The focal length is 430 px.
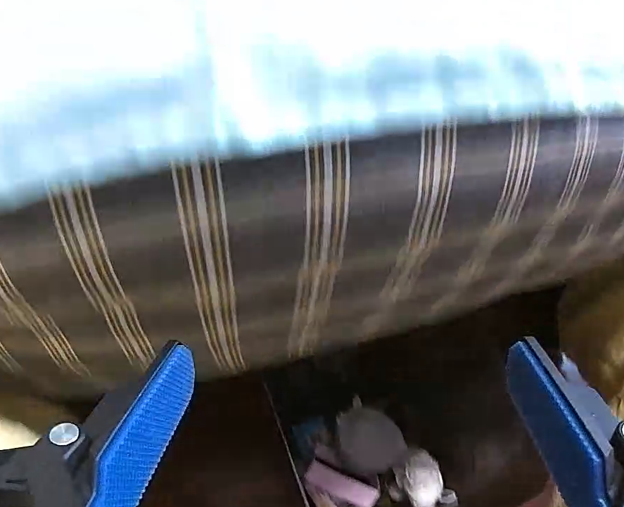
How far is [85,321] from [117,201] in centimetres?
6.3

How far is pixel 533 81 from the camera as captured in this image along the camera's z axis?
139mm

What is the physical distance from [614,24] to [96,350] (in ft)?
0.967

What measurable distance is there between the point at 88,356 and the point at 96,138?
114 mm

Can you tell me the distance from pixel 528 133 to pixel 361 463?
1.297 ft

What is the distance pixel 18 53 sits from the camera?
0.095 meters

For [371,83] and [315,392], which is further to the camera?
[315,392]

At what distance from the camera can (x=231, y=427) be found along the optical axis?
0.462 metres

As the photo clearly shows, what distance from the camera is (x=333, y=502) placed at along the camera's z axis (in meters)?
0.414

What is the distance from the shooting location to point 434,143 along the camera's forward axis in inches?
5.48

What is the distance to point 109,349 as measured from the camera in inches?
6.86

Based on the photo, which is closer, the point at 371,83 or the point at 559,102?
the point at 371,83

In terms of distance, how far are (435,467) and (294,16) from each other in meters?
0.443

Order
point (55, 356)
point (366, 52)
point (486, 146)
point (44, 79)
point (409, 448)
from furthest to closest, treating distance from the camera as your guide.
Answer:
point (409, 448), point (55, 356), point (486, 146), point (366, 52), point (44, 79)

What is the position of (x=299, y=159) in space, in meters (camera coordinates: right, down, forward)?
(-0.004, -0.028, 0.127)

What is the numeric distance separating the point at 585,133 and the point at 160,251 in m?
0.178

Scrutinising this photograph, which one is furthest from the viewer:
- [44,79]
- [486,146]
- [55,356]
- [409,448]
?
[409,448]

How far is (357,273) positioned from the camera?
17.2cm

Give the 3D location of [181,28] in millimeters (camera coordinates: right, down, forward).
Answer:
(-39, -63, 108)

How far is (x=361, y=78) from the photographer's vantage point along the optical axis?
0.123 m

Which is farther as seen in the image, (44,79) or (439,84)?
(439,84)

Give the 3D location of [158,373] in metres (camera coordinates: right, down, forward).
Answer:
(-0.036, 0.028, 0.095)

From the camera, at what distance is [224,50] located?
0.111m
